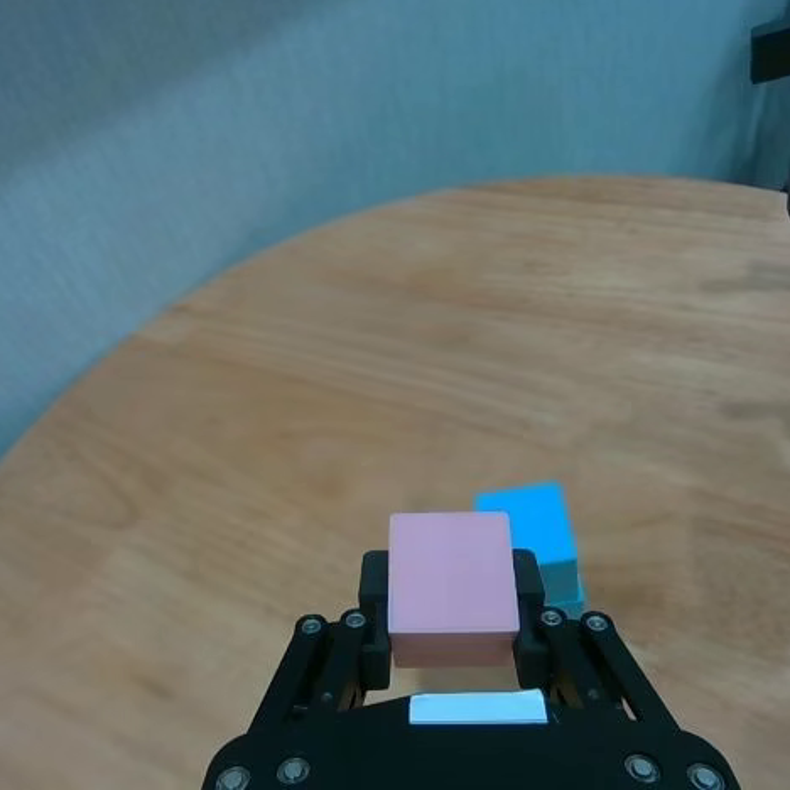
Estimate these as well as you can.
<question>Would the pink block seen at x=454, y=616 go between two walls 1 cm apart?</question>
<answer>No.</answer>
